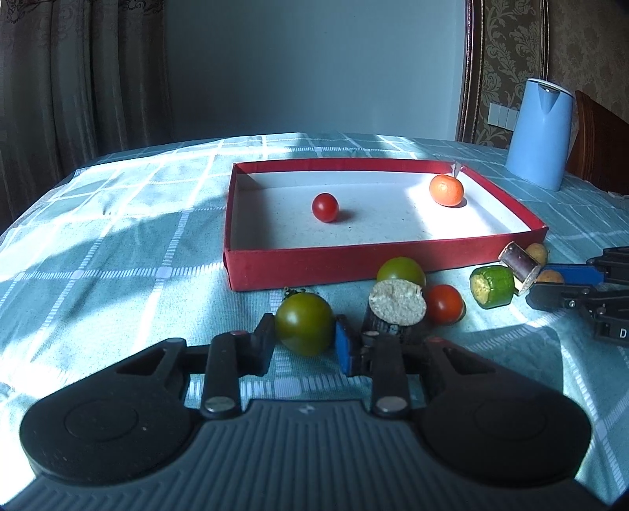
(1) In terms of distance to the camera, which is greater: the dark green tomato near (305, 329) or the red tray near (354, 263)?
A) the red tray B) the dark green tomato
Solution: A
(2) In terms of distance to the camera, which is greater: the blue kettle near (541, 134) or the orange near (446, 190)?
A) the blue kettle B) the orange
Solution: A
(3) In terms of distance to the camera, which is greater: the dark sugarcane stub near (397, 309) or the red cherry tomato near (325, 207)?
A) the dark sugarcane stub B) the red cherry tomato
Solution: B
